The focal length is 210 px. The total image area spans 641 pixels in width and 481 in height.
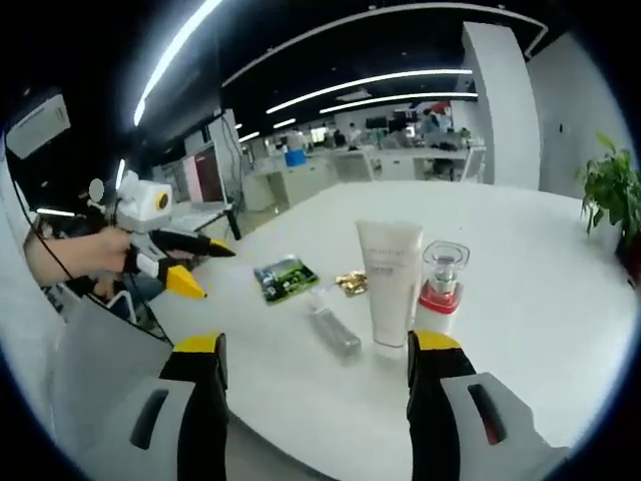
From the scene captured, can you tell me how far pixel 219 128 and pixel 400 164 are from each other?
352.8 centimetres

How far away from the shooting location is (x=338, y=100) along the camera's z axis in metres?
4.870

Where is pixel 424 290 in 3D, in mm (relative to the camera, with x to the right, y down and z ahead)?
(95, 43, 167)

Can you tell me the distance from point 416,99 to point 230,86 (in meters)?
4.479

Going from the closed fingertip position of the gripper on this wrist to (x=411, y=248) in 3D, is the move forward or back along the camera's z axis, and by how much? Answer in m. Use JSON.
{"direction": "forward", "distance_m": 0.038}

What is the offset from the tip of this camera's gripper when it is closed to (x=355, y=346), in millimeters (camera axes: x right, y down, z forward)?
(38, 81, 122)

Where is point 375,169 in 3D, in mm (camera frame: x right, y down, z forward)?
(692, -855, 2363)

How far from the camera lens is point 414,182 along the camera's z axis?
1.000 meters

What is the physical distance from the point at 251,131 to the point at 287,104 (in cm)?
122.0

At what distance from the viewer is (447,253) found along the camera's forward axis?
0.149 meters

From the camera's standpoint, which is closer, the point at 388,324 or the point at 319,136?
the point at 388,324

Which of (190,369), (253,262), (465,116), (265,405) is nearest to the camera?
(190,369)

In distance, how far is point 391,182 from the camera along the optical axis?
1.066m

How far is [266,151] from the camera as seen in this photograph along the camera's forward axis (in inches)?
209.87

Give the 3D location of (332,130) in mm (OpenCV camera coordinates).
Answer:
(419, -3073, 5313)

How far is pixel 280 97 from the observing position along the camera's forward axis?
14.172 feet

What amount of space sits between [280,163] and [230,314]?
132.50 inches

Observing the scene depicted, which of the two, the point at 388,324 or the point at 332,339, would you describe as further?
the point at 332,339

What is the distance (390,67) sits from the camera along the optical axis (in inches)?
125.08

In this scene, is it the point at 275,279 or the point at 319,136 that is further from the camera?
the point at 319,136

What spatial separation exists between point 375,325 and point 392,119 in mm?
5517

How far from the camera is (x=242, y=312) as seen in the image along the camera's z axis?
39.1 centimetres

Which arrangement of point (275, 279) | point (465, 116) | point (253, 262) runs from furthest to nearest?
point (465, 116)
point (253, 262)
point (275, 279)

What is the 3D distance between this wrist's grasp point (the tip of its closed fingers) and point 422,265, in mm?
96

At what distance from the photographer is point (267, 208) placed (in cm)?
395.9

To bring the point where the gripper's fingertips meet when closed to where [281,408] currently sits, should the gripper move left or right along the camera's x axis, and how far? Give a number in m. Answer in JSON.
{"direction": "left", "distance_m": 0.055}

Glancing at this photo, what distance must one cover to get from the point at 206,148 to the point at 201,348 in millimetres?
759
